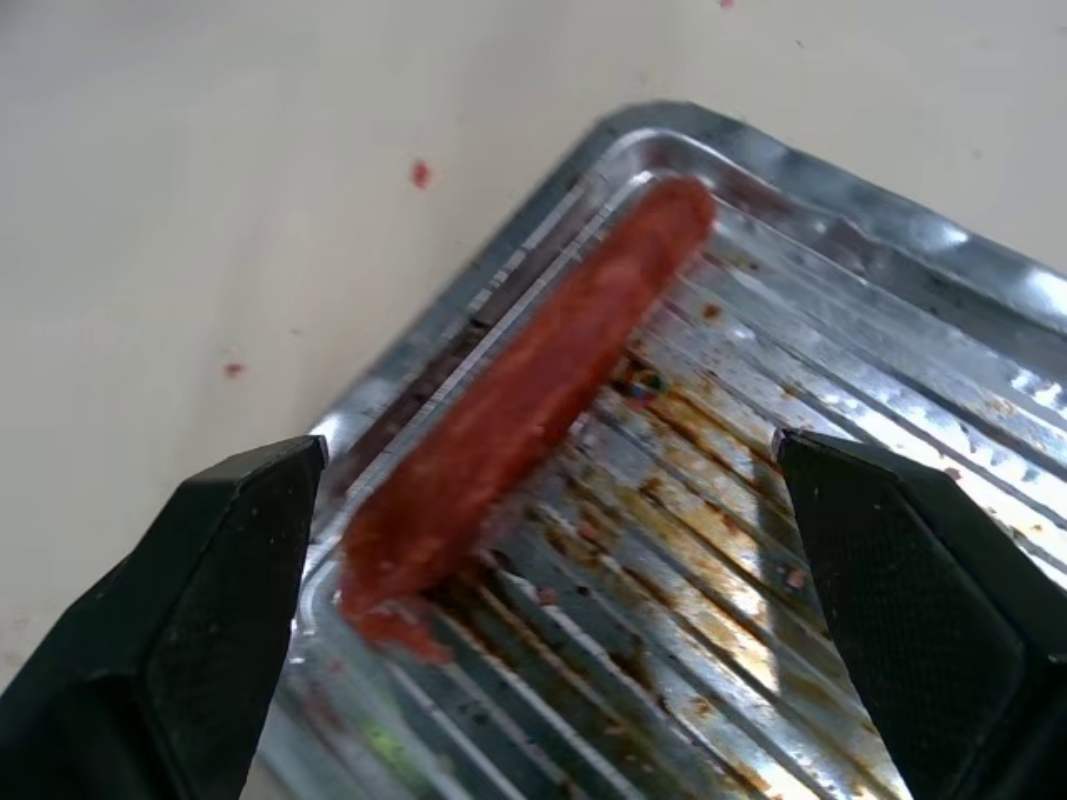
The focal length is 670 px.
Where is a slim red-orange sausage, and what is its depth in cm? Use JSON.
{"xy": [525, 402], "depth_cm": 11.9}
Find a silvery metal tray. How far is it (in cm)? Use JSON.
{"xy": [867, 334], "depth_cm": 12.3}
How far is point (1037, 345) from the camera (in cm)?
11.4
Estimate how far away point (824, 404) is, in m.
0.121
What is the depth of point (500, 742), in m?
0.110
